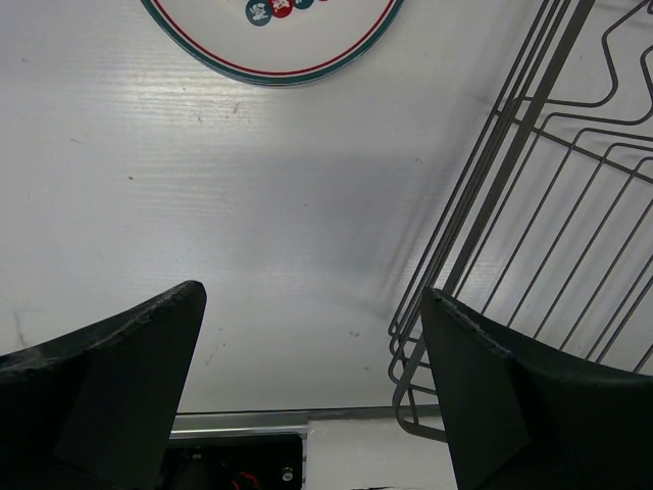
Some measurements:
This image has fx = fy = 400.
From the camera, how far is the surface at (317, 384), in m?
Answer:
0.374 meters.
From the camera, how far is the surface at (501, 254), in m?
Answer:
0.345 meters.
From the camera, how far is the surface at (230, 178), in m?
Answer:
0.302 meters.
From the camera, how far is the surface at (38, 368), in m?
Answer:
0.069 meters.
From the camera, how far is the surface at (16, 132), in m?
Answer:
0.277 meters.
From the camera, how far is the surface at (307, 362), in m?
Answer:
0.364 meters.
